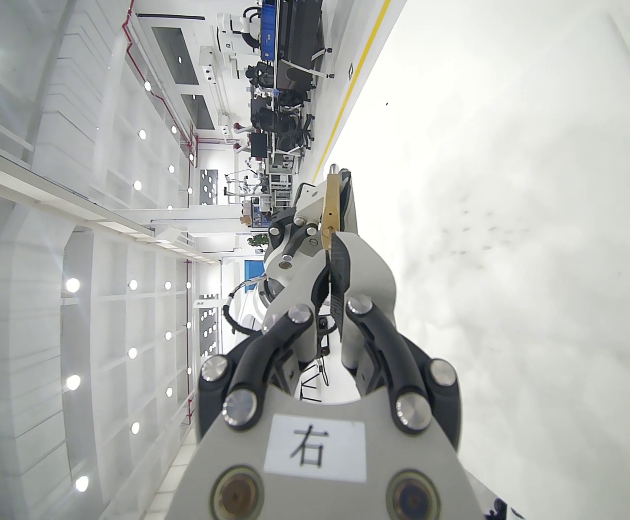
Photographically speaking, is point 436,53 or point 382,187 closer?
point 436,53

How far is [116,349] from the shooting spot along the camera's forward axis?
14.822ft

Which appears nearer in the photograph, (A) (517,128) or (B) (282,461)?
(B) (282,461)

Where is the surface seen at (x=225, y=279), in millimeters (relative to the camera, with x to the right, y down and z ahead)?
(-2695, 899, 6784)

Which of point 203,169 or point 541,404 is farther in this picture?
point 203,169

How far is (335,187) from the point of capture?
0.20 metres

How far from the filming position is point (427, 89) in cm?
27.6

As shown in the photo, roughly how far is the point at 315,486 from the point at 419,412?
0.04 metres

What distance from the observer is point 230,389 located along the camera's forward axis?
0.08m

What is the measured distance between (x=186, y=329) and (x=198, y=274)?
159.6cm

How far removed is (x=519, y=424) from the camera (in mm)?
206

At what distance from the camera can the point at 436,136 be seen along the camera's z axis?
270mm

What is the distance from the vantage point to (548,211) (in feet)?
0.56

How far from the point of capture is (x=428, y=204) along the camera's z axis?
11.65 inches

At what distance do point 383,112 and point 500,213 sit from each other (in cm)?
26.7

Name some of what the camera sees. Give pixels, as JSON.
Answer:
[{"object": "key", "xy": [329, 211]}]

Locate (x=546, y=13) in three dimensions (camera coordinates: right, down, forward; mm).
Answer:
(162, -168, 145)

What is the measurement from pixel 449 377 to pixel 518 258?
0.17m
